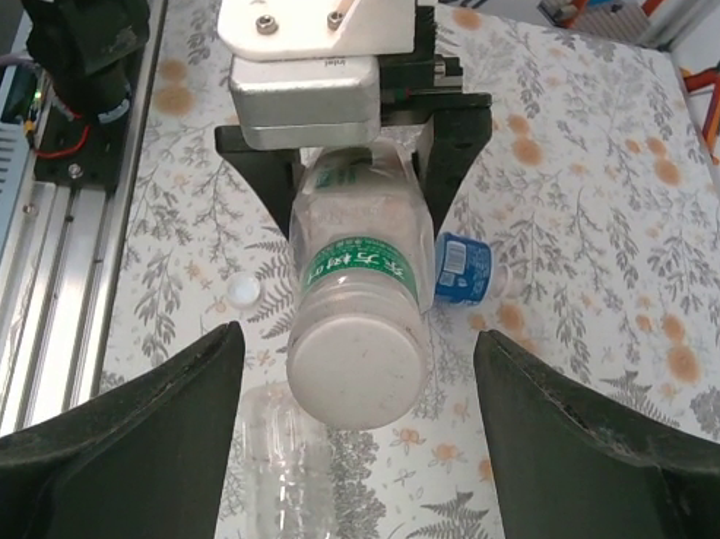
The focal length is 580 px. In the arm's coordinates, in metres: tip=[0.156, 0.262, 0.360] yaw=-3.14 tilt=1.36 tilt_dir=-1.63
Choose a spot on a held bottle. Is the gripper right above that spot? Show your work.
Held bottle: pixel (360, 303)
Spot straight below the gripper: (351, 350)
Error right in the image ≈ 0.002 m
Error up in the image ≈ 0.014 m
Image right, in the arm's axes = (cos(yaw), sin(yaw)) = (cos(-3.14), sin(-3.14)) = (-1.000, -0.002)
Image up, in the arm's axes = (-sin(yaw), cos(yaw)) = (0.002, -1.000)
Move = error right × image right + error up × image up = 0.002 × (-1.000, -0.002) + 0.014 × (0.002, -1.000) = (-0.002, -0.014) m
Goal = tip + move = (0.156, 0.262) + (-0.002, -0.014) = (0.154, 0.248) m
Distance to move = √((-0.002)² + (-0.014)²) = 0.014 m
Lined up (within 0.02 m)? 0.014 < 0.02, so yes
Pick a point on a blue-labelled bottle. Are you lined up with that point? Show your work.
Blue-labelled bottle: pixel (465, 268)
Spot straight below the gripper: (351, 350)
Error right in the image ≈ 0.176 m
Error up in the image ≈ 0.190 m
Image right, in the arm's axes = (cos(yaw), sin(yaw)) = (cos(-3.14), sin(-3.14)) = (-1.000, -0.002)
Image up, in the arm's axes = (-sin(yaw), cos(yaw)) = (0.002, -1.000)
Move = error right × image right + error up × image up = 0.176 × (-1.000, -0.002) + 0.190 × (0.002, -1.000) = (-0.176, -0.190) m
Goal = tip + move = (0.156, 0.262) + (-0.176, -0.190) = (-0.020, 0.072) m
Distance to move = √((-0.176)² + (-0.190)²) = 0.259 m
Lined up (within 0.02 m)? 0.259 ≥ 0.02, so no
